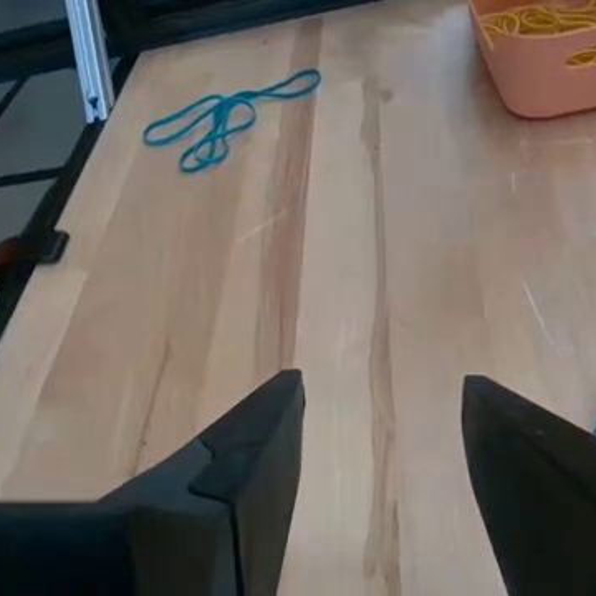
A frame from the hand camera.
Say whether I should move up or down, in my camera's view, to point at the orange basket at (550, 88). up
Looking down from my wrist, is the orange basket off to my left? no
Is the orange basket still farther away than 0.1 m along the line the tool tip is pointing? yes
